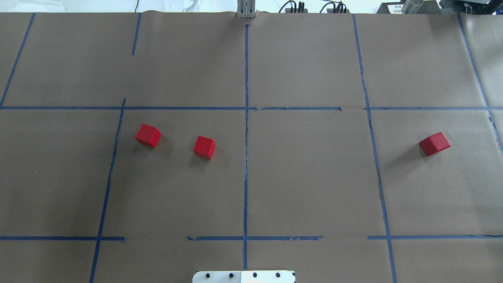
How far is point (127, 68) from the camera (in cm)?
94.3
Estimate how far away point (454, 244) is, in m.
0.757
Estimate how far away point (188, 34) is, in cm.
99.9
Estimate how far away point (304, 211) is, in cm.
78.7
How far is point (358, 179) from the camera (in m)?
0.818
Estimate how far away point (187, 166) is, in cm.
82.9
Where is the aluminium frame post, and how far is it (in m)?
(246, 8), 0.992 m
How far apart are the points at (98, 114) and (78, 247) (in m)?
0.403
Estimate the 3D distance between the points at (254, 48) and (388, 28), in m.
0.507
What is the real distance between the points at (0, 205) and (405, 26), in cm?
144.1
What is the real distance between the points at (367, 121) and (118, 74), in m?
0.844
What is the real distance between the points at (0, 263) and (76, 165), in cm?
30.1
